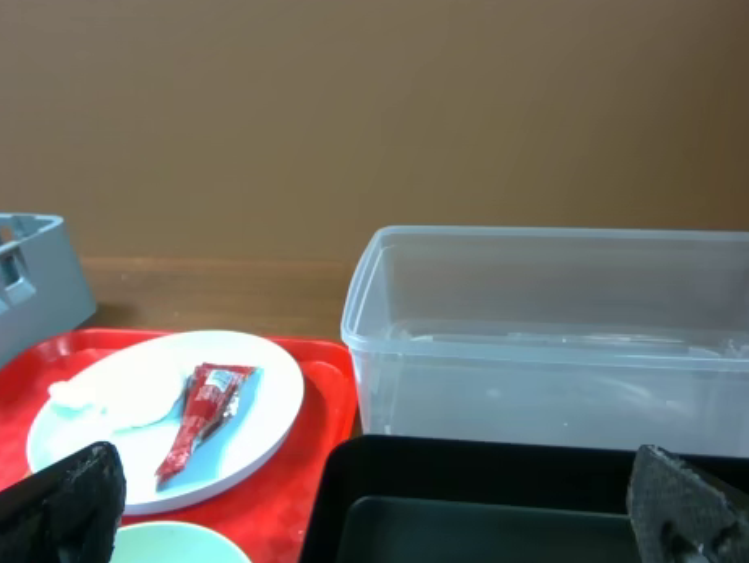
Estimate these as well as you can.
- tool-frame planar gripper move to the black tray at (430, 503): 3.1 cm right / 18.0 cm down
- lateral move to align with the red wrapper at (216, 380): 12.3 cm left
- the plate at (239, 448) lateral side relative to the gripper: left
- approach-axis distance from the gripper tips to the red wrapper: 25.8 cm
